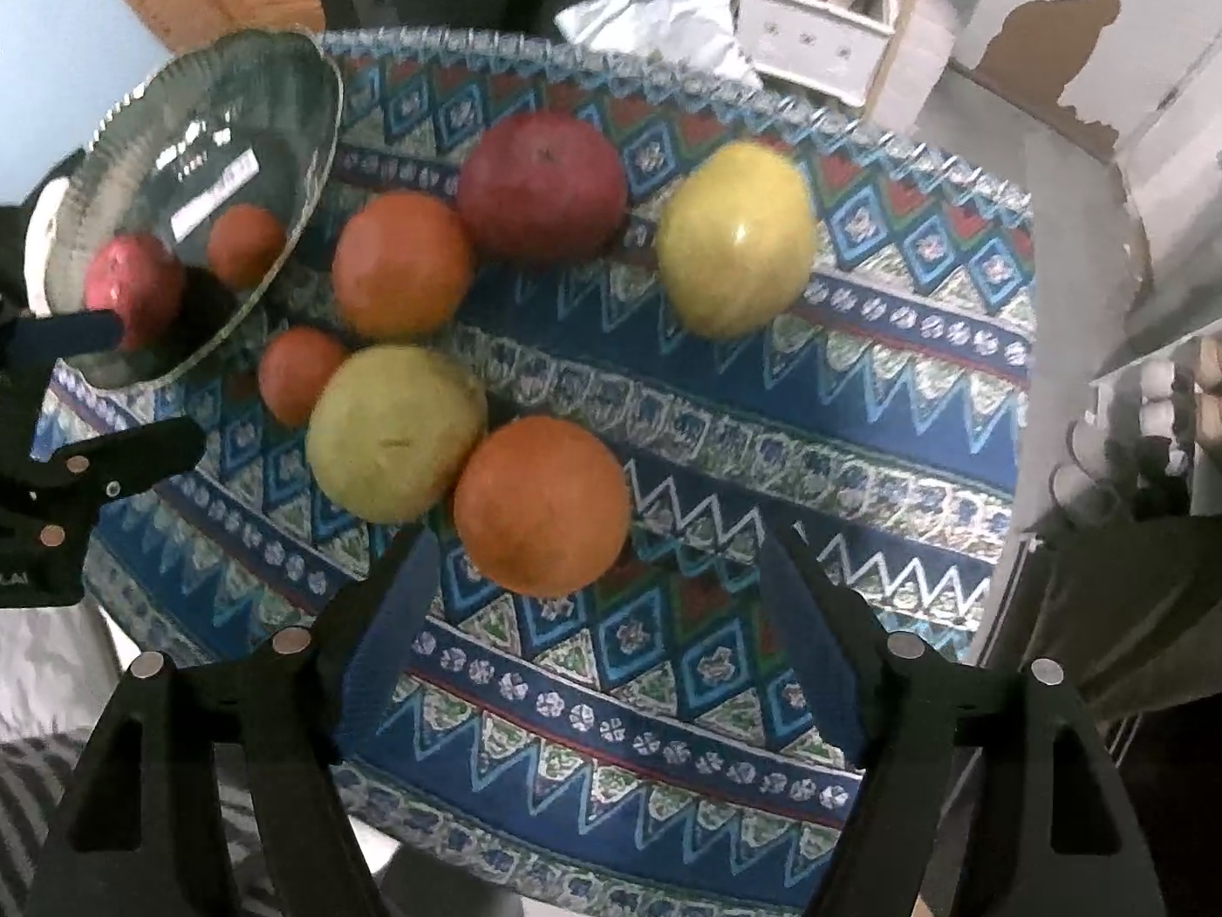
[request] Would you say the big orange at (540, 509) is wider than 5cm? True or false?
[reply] true
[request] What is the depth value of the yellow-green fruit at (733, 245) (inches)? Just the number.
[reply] 7.2
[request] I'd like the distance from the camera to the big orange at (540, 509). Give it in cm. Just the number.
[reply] 17.1
